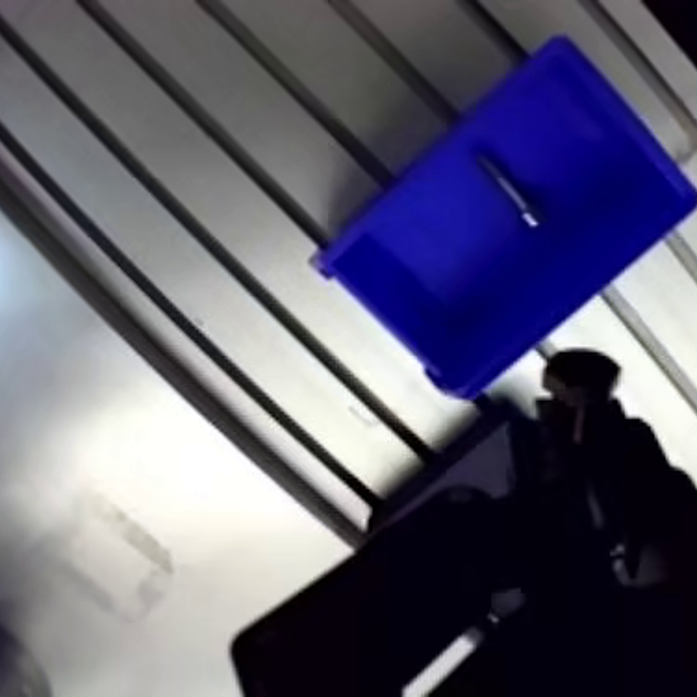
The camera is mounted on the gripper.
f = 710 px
- Camera distance of the bin seen at (x=594, y=175)?
- about 378mm
- What width must the gripper clear to close on the bin seen at (x=594, y=175)?
- about 101mm
